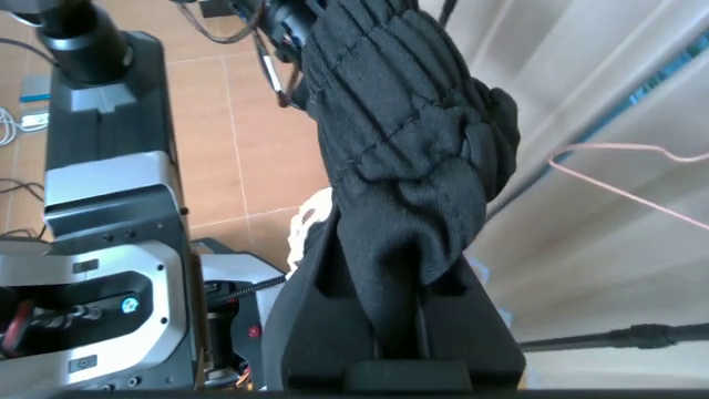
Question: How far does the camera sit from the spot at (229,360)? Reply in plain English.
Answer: In this image, the depth of the spot at (229,360) is roughly 94.9 centimeters.

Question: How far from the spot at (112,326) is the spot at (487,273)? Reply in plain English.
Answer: The straight-line distance between the spot at (487,273) and the spot at (112,326) is 123.9 centimeters.

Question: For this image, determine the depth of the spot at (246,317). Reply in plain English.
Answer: In this image, the depth of the spot at (246,317) is roughly 95.6 centimeters.

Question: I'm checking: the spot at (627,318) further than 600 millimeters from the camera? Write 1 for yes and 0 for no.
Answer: 1

